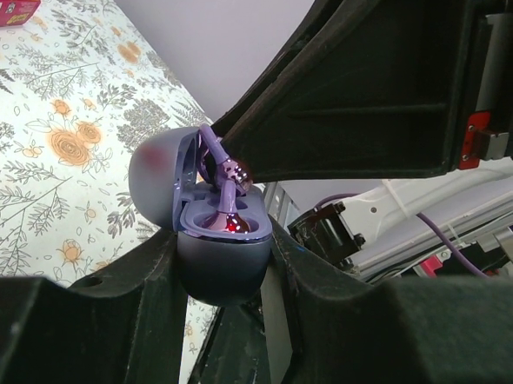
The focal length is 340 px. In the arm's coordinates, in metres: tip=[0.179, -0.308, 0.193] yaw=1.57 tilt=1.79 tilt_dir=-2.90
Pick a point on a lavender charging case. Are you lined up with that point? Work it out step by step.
Lavender charging case: pixel (222, 264)
Spot straight below the gripper: (224, 219)
Error right in the image ≈ -0.019 m
Error up in the image ≈ -0.051 m
Image right, in the arm's axes = (cos(yaw), sin(yaw)) = (cos(1.57), sin(1.57)) = (0.001, 1.000)
Image up, in the arm's axes = (-sin(yaw), cos(yaw)) = (-1.000, 0.001)
Move = error right × image right + error up × image up = -0.019 × (0.001, 1.000) + (-0.051) × (-1.000, 0.001) = (0.051, -0.019) m
New position = tip + move = (0.179, -0.308) + (0.051, -0.019) = (0.230, -0.327) m
Distance to move = √(0.051² + (-0.019)²) = 0.054 m
Lined up (within 0.02 m)? 0.054 ≥ 0.02, so no
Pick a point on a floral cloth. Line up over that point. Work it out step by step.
Floral cloth: pixel (62, 92)
Spot straight below the gripper: (224, 219)
Error right in the image ≈ -0.109 m
Error up in the image ≈ 0.262 m
Image right, in the arm's axes = (cos(yaw), sin(yaw)) = (cos(1.57), sin(1.57)) = (0.001, 1.000)
Image up, in the arm's axes = (-sin(yaw), cos(yaw)) = (-1.000, 0.001)
Move = error right × image right + error up × image up = -0.109 × (0.001, 1.000) + 0.262 × (-1.000, 0.001) = (-0.262, -0.109) m
New position = tip + move = (0.179, -0.308) + (-0.262, -0.109) = (-0.083, -0.417) m
Distance to move = √((-0.262)² + (-0.109)²) = 0.284 m
Lined up before moving (within 0.02 m)? 0.284 ≥ 0.02, so no
